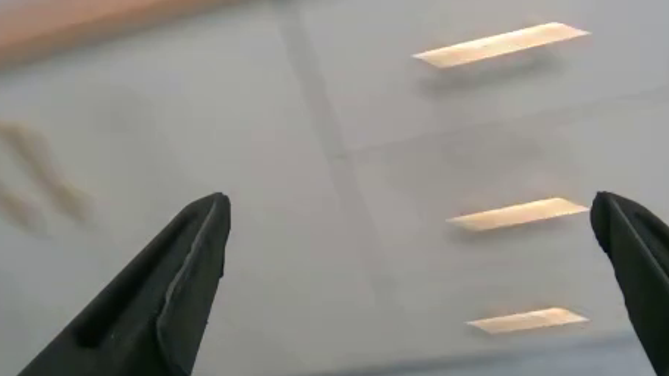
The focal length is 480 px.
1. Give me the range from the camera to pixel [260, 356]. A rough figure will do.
Maybe 36 inches.
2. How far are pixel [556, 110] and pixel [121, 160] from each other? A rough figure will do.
Roughly 22 inches.
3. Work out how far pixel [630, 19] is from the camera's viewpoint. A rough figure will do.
Estimated at 19 inches.
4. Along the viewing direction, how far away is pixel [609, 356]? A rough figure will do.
Maybe 31 inches.
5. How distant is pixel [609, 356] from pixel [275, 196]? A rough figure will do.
About 25 inches.
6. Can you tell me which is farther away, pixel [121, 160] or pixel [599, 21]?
Farther: pixel [121, 160]
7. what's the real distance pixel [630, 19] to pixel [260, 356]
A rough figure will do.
Somewhere around 31 inches.
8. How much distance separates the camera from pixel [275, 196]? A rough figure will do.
I'd say 26 inches.
